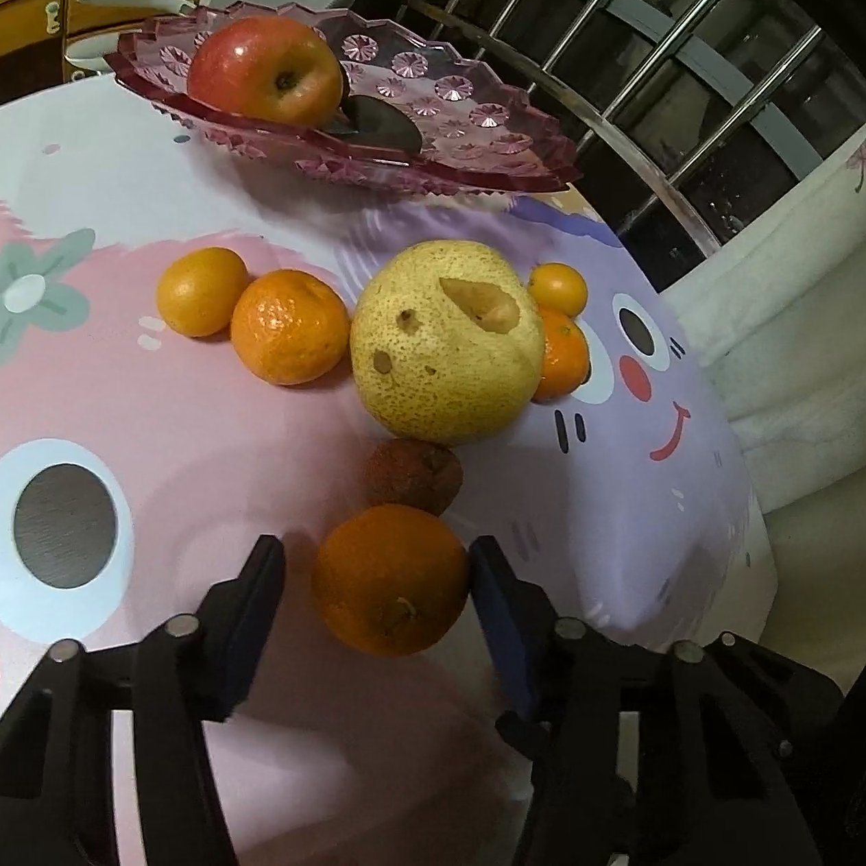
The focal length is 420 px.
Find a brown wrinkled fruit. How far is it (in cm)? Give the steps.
Position in the image: (415, 476)
Endpoints: (364, 469), (462, 483)
Span in the image = sqrt((462 - 364)**2 + (483 - 469)**2) = 99 px
Real span ~ 3.2 cm
Distance from the camera = focal length * real span / span in the image = 420 * 3.2 / 99 = 13.6 cm
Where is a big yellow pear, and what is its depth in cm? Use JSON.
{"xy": [446, 342], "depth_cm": 11.1}
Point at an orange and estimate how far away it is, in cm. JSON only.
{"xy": [391, 579], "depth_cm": 10.0}
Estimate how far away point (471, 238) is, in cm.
22.3
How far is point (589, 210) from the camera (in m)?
0.312
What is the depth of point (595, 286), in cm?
25.5
